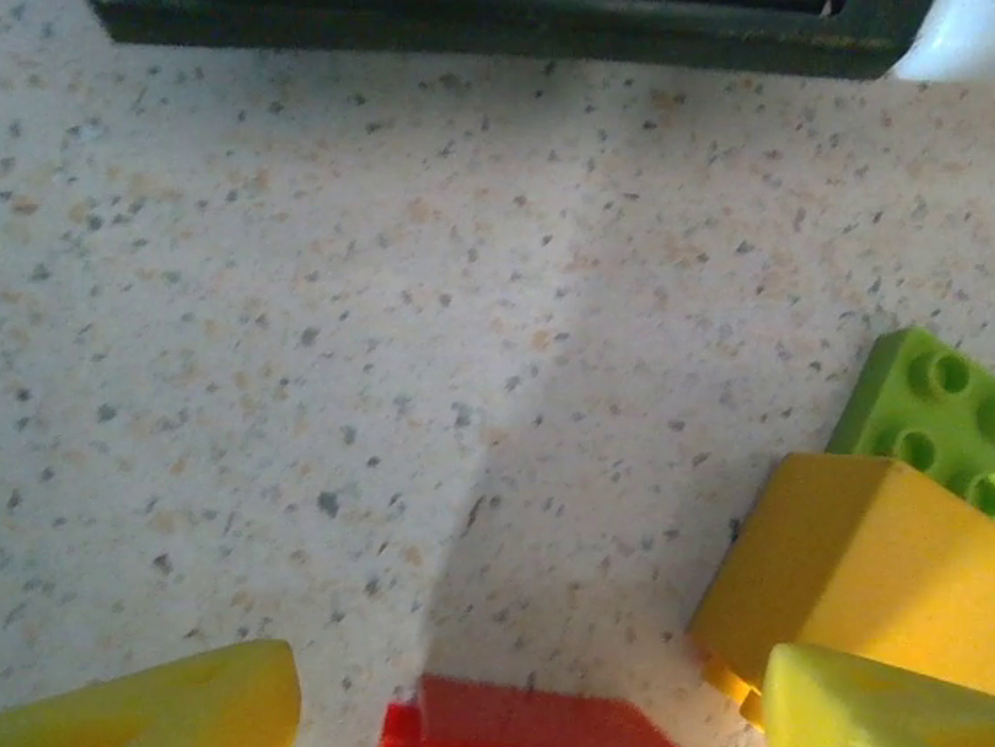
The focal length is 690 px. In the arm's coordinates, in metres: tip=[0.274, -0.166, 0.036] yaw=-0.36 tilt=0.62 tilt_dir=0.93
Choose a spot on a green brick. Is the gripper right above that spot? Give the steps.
Green brick: pixel (928, 407)
Spot straight below the gripper: (499, 642)
Gap right in the picture ≈ 0.076 m
Gap up in the picture ≈ 0.042 m
Picture right, in the arm's axes = (cos(yaw), sin(yaw)) = (cos(-0.36), sin(-0.36)) = (0.936, -0.352)
Picture up, in the arm's axes = (-sin(yaw), cos(yaw)) = (0.352, 0.936)
Move = gap right × picture right + gap up × picture up = 0.076 × (0.936, -0.352) + 0.042 × (0.352, 0.936) = (0.086, 0.013) m
Goal = tip + move = (0.274, -0.166) + (0.086, 0.013) = (0.360, -0.153) m
Distance to move = √(0.086² + 0.013²) = 0.087 m
Lined up (within 0.02 m)? 0.087 ≥ 0.02, so no
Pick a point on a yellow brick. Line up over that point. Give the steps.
Yellow brick: pixel (857, 558)
Spot straight below the gripper: (499, 642)
Gap right in the picture ≈ 0.045 m
Gap up in the picture ≈ 0.016 m
Picture right, in the arm's axes = (cos(yaw), sin(yaw)) = (cos(-0.36), sin(-0.36)) = (0.936, -0.352)
Picture up, in the arm's axes = (-sin(yaw), cos(yaw)) = (0.352, 0.936)
Move = gap right × picture right + gap up × picture up = 0.045 × (0.936, -0.352) + 0.016 × (0.352, 0.936) = (0.048, -0.001) m
Goal = tip + move = (0.274, -0.166) + (0.048, -0.001) = (0.322, -0.167) m
Distance to move = √(0.048² + (-0.001)²) = 0.048 m
Already lined up (within 0.02 m)? 0.048 ≥ 0.02, so no
